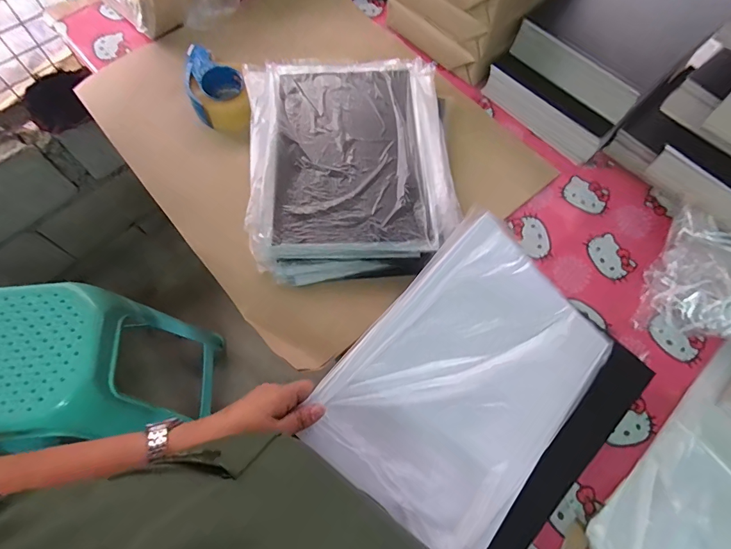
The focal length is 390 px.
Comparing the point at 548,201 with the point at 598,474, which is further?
the point at 548,201

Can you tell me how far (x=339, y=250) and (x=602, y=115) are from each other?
0.55 m

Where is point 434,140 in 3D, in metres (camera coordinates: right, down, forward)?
(0.120, -0.233, 0.682)

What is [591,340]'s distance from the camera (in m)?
0.54

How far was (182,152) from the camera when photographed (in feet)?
2.37

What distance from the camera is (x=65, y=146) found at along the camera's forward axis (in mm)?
1022

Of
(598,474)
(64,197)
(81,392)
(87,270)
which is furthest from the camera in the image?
(87,270)

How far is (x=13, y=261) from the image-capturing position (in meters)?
1.12

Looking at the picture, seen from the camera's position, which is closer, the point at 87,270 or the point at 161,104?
the point at 161,104

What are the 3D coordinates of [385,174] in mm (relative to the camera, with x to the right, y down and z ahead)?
(34, -169, 664)

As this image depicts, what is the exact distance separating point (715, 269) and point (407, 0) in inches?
30.08

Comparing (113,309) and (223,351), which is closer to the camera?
(113,309)

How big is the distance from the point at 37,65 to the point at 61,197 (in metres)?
0.34

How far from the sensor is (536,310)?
0.53 meters

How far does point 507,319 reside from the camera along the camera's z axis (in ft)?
1.70

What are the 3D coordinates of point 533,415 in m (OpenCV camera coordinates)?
(0.204, 0.171, 0.472)

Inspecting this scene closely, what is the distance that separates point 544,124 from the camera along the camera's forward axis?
0.77 m

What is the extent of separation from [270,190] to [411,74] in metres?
0.37

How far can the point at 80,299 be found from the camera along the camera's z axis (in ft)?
2.43

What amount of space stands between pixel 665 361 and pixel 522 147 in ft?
1.46

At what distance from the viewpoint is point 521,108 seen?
79.0 cm

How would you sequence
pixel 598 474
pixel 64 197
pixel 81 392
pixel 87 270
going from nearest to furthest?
1. pixel 598 474
2. pixel 81 392
3. pixel 64 197
4. pixel 87 270

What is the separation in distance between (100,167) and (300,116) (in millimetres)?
765
